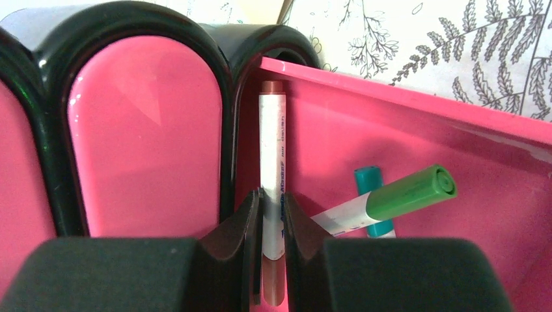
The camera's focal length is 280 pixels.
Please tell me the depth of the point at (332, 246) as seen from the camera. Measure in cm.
Approx. 3.5 centimeters.
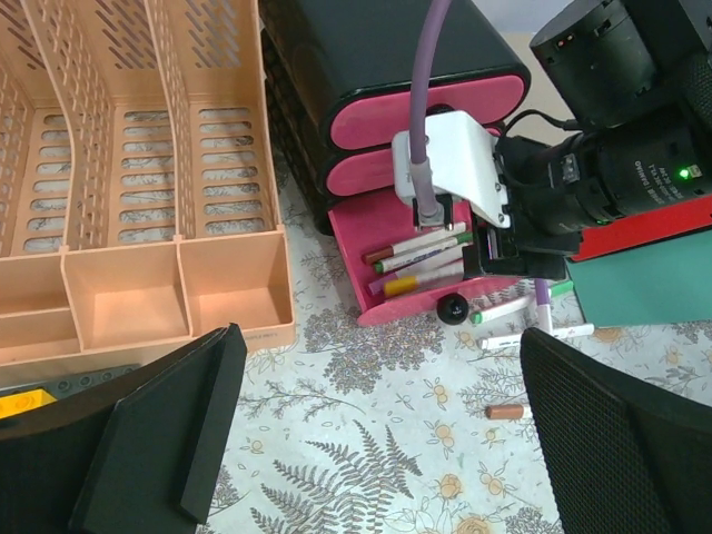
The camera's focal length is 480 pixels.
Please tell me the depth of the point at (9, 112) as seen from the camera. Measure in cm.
Approx. 49.2 centimeters.
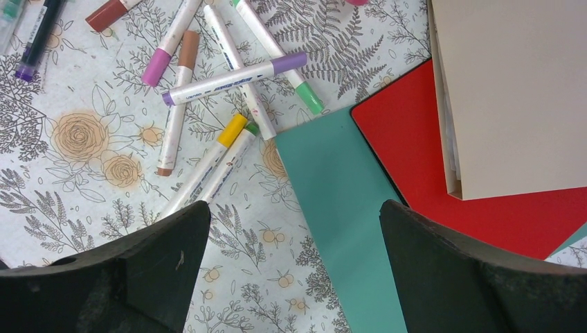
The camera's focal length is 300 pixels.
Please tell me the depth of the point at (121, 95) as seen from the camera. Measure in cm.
Approx. 24.7 centimeters.
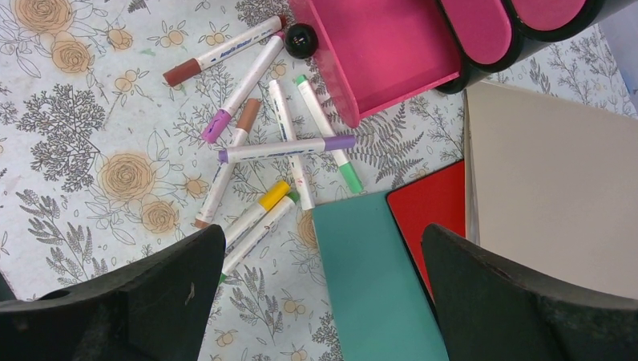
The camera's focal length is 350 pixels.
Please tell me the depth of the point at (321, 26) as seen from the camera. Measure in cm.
Approx. 29.4 centimeters.
